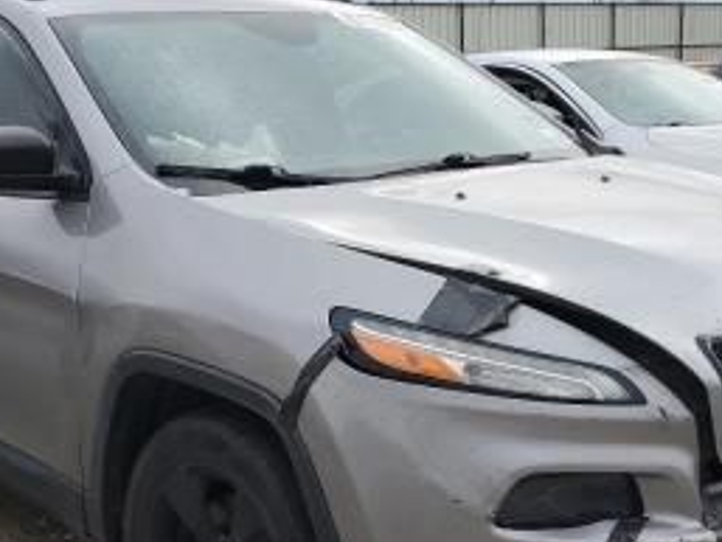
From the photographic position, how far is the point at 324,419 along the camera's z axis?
9.96 ft

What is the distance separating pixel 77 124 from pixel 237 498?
45.7 inches

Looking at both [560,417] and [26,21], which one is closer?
[560,417]

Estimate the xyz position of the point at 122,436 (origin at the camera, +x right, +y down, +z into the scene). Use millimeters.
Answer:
(-594, 412, 3691)

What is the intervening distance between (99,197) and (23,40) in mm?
716

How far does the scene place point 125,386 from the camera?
143 inches

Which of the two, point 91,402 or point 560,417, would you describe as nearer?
point 560,417

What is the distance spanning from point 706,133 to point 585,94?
78 centimetres

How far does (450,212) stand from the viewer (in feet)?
11.6

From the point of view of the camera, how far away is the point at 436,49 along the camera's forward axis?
508cm

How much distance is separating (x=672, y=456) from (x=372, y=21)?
2.45 meters

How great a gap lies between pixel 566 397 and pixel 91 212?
1468 mm

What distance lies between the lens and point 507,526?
285cm

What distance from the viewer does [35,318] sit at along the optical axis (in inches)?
156

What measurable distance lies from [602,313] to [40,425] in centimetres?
170

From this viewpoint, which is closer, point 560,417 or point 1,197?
point 560,417

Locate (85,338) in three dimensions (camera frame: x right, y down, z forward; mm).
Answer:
(-693, 170, 3749)

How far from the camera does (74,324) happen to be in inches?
149

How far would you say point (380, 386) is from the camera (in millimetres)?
2973

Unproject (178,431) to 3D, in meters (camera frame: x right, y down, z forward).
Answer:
(-0.43, 0.38, 3.49)

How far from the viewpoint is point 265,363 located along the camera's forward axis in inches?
126
